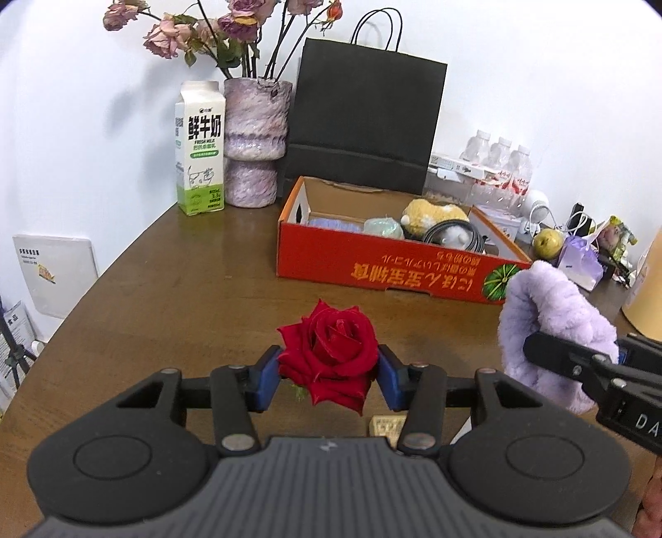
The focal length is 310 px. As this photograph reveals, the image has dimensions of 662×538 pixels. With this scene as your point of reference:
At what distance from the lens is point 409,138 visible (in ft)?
1.60

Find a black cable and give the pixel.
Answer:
(455, 236)

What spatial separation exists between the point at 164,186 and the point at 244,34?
411 mm

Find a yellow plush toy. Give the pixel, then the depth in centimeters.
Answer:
[435,211], 42.3 centimeters

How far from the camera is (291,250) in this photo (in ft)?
1.11

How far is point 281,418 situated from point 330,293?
0.17 m

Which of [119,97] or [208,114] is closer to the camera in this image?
[208,114]

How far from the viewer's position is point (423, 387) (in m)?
0.09

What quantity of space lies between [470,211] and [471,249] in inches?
8.34

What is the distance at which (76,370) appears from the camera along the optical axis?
0.19 metres

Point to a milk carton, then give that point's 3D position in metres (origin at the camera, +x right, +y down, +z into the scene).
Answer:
(201, 149), at (-0.209, -0.206, 0.443)

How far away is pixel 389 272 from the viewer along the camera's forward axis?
350mm

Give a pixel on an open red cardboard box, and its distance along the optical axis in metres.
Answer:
[397, 265], 0.345 metres

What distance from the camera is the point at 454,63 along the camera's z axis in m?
0.51

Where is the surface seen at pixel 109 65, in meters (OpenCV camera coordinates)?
(-0.508, -0.485, 0.446)

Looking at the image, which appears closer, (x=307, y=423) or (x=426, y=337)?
(x=307, y=423)

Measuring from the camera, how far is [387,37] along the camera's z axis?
1.582 feet

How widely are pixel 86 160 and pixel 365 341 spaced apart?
2.697 ft

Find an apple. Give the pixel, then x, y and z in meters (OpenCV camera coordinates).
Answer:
[546,242], at (0.469, -0.071, 0.543)

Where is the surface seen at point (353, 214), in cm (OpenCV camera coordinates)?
(4.3, -10.9, 54.7)

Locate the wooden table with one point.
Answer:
[174,298]

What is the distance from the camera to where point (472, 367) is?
0.27 meters

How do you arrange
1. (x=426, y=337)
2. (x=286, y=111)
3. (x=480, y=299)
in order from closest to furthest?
(x=426, y=337) < (x=480, y=299) < (x=286, y=111)
